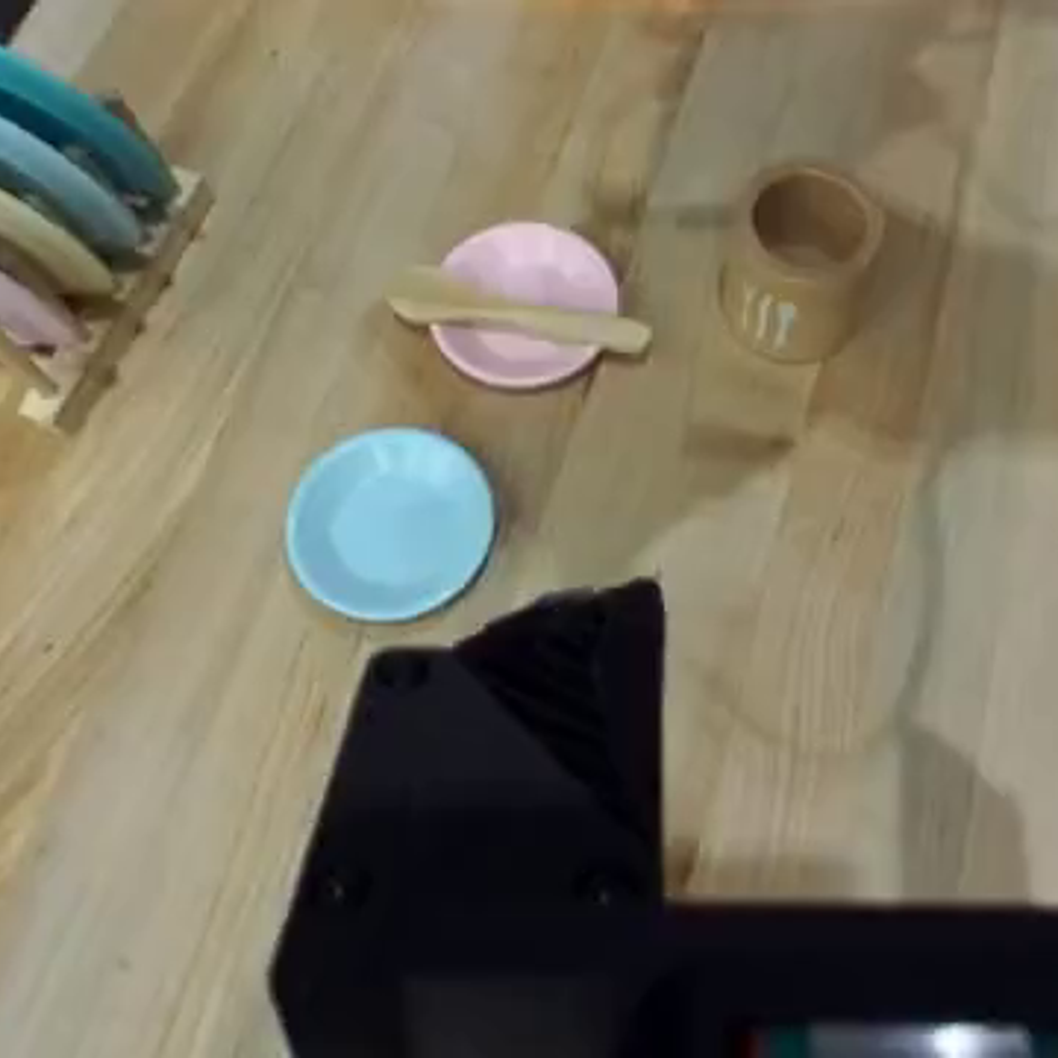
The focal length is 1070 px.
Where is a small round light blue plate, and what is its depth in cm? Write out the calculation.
Location: (392, 501)
Edges: (286, 526), (495, 526)
Size in pixels = 495 - 286 = 209 px
Physical size ~ 7.9 cm
Depth = focal length * physical size / size in pixels = 1070 * 7.9 / 209 = 40.4 cm
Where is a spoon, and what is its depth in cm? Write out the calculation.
Location: (430, 298)
Edges: (389, 291), (648, 328)
Size in pixels = sqrt((648 - 389)**2 + (328 - 291)**2) = 262 px
Physical size ~ 10.8 cm
Depth = focal length * physical size / size in pixels = 1070 * 10.8 / 262 = 44.1 cm
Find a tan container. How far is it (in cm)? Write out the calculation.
Location: (809, 218)
Edges: (769, 357), (825, 168)
Size in pixels = sqrt((825 - 769)**2 + (357 - 168)**2) = 197 px
Physical size ~ 7.6 cm
Depth = focal length * physical size / size in pixels = 1070 * 7.6 / 197 = 41.3 cm
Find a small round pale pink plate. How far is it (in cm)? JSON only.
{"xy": [530, 263], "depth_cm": 45.6}
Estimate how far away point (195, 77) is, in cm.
50.0
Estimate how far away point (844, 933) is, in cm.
9.1
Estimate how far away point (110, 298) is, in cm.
43.6
